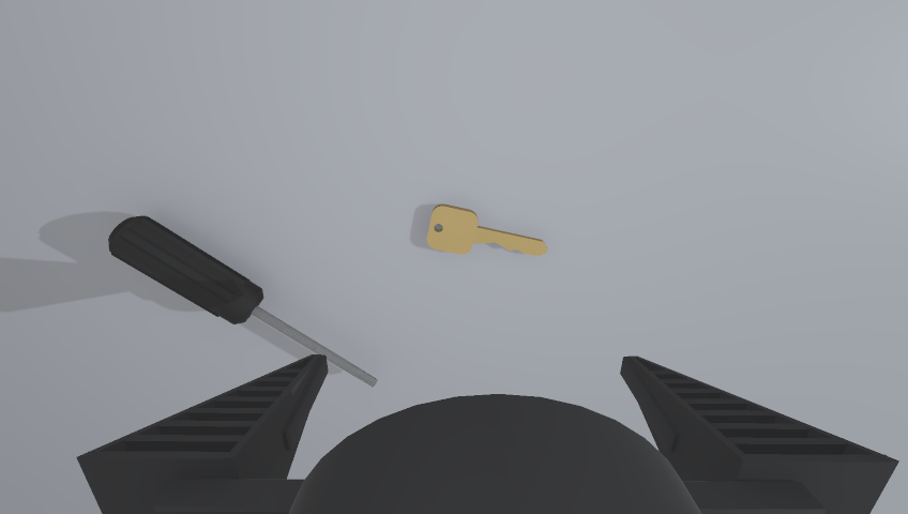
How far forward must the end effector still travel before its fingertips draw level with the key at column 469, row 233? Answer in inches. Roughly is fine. 3 in
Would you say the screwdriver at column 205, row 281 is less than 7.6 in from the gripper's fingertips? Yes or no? yes
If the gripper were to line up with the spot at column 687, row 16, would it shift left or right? right
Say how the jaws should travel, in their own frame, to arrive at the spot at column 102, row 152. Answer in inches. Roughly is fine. left 6 in / up 2 in / forward 3 in
